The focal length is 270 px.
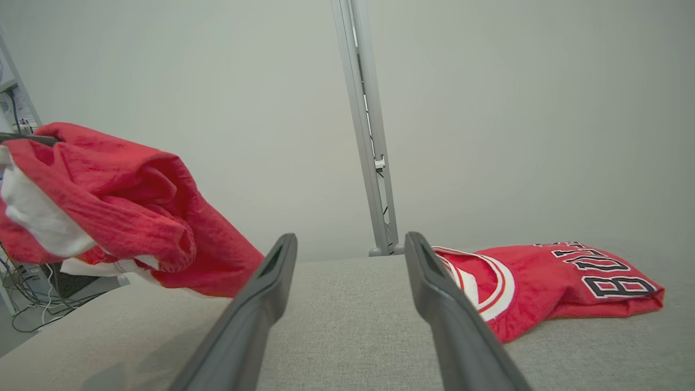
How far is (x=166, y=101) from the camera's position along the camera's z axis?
716 millimetres

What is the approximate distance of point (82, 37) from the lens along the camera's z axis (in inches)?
26.68

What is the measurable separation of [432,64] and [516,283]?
518 mm

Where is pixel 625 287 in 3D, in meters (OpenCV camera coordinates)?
(0.289, 0.096, 0.264)

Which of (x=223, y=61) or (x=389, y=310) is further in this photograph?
(x=223, y=61)

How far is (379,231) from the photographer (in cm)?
76.5

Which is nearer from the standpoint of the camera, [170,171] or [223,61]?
[170,171]

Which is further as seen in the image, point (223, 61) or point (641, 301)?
point (223, 61)

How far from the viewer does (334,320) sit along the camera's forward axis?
32.5 cm

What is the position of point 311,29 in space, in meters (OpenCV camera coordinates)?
(-0.083, -0.396, 0.635)

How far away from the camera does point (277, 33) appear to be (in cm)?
64.5

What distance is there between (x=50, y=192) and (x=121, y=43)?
0.774m

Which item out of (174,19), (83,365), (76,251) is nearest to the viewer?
(76,251)

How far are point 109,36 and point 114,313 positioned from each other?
69.6cm

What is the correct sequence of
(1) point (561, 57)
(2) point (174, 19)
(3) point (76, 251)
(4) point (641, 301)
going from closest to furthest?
(3) point (76, 251) < (4) point (641, 301) < (1) point (561, 57) < (2) point (174, 19)

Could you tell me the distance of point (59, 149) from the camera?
0.193m

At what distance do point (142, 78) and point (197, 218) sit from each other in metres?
0.711

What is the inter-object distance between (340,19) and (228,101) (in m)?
0.349

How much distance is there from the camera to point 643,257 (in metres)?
0.337

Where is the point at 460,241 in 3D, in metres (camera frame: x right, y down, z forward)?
(0.316, 0.129, 0.737)

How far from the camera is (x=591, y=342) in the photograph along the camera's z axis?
0.234 metres

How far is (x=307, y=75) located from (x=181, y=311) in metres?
0.567

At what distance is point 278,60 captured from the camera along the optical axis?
663mm
